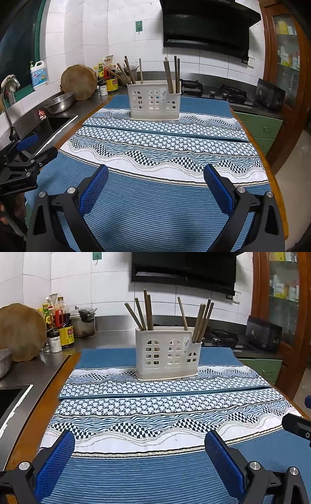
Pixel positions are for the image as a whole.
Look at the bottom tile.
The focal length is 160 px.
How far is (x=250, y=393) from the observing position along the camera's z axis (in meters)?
0.430

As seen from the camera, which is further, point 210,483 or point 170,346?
point 170,346

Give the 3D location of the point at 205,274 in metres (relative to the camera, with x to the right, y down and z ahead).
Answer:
(0.420, -0.829, 1.062)

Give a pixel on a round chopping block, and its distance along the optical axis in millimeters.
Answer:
(17,331), 537 millimeters

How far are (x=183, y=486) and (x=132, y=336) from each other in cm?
95.0

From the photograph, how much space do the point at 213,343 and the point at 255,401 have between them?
26.54 inches

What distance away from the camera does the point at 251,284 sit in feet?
4.046

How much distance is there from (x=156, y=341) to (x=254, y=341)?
109.8 cm

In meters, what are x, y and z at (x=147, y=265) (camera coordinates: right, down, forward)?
(-0.035, -0.810, 0.959)

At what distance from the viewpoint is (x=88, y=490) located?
173 millimetres

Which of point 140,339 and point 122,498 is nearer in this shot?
point 122,498

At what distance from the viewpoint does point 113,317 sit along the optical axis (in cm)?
114.4

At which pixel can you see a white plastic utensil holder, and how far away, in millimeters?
(168,353), 439 millimeters

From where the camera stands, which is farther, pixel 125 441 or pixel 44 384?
pixel 44 384

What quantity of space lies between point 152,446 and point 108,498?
120mm

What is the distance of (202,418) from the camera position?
0.334 meters

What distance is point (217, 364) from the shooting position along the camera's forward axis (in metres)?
0.607

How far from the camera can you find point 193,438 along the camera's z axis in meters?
0.283

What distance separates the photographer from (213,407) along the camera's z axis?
371 mm
